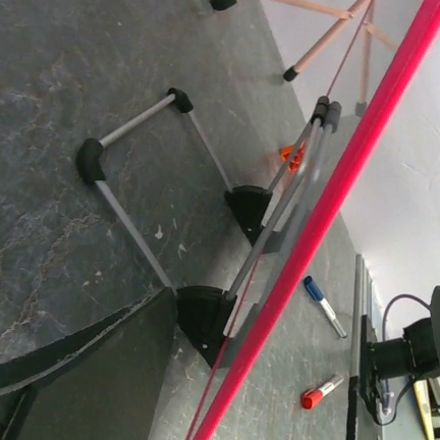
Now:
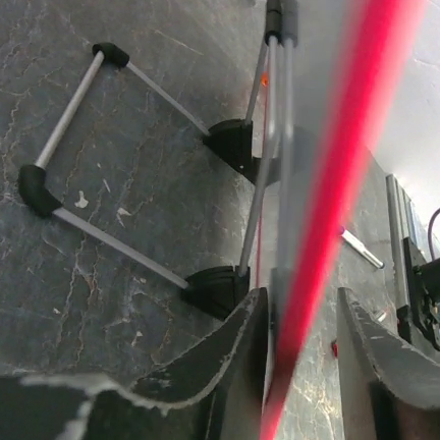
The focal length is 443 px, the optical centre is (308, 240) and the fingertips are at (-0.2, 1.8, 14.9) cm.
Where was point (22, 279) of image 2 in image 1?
[119, 287]
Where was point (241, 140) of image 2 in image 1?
[258, 206]
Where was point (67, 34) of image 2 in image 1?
[152, 78]
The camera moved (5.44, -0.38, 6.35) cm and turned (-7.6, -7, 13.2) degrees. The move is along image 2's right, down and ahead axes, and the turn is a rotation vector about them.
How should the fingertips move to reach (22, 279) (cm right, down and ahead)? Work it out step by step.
In image 1: (119, 287)
Lens distortion: small
With the camera's turn undone = (119, 287) rotated by (7.6, 7, -13.2) degrees = (189, 261)
Disparity in x = 189 − 22 = 167 px
Pixels from centre = 189 − 308 = -119 px
Depth = (focal length × move right − pixels from centre × move ahead) / disparity = (443 × 5.44 − (-119) × 6.35) / 167 = (2409.92 − (-755.65)) / 167 = 3165.57 / 167 = 19.0 cm
Right of the camera = (x − centre x) × depth / focal length = (22 − 308) × 19.0 / 443 = -12.3 cm
Down from the camera = (y − centre y) × depth / focal length = (279 − 240) × 19.0 / 443 = 1.7 cm
From the fingertips = (right, down, depth) − fingertips = (-12.3, 1.7, 19.0) − (-0.2, 1.8, 14.9) = (-12.1, -0.1, 4.1) cm
Between the fingers? no
